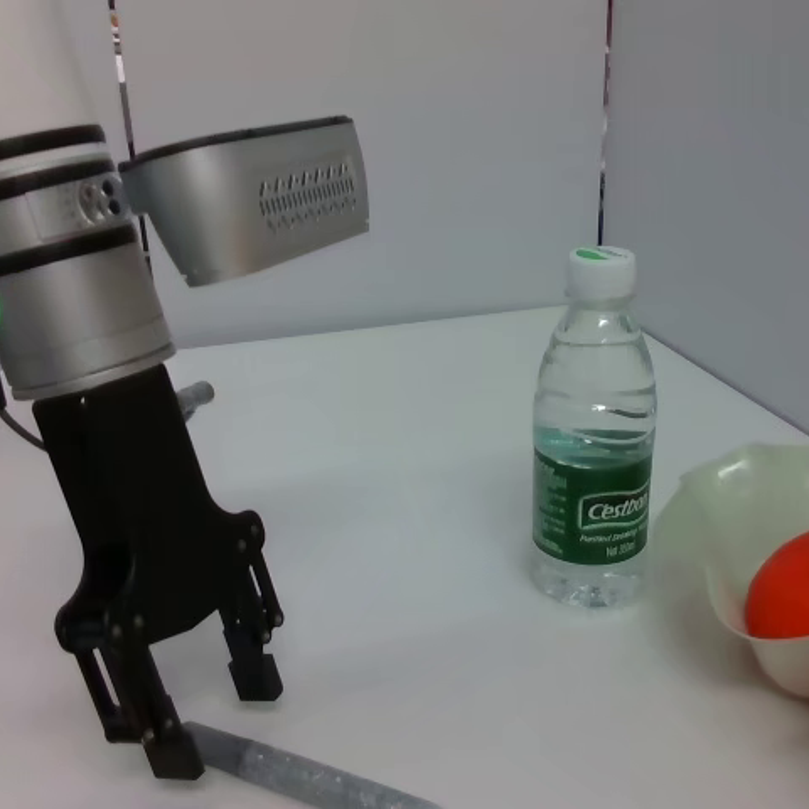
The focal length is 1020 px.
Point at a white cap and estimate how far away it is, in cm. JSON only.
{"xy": [600, 273], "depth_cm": 45.4}
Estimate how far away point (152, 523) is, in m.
0.361
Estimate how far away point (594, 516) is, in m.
0.489
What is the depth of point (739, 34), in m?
0.717
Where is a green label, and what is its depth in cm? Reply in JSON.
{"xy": [590, 521], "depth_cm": 49.0}
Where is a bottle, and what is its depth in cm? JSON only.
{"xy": [594, 422], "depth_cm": 47.5}
